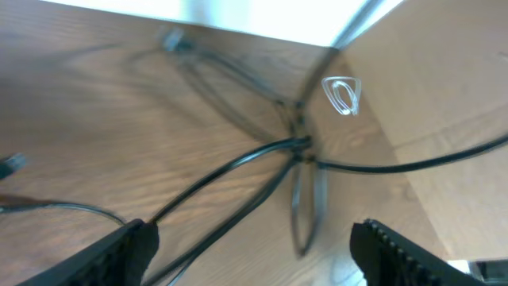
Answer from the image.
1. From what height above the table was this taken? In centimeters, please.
34.3
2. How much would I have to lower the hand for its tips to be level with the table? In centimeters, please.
26.3
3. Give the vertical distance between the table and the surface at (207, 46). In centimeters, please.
0.0
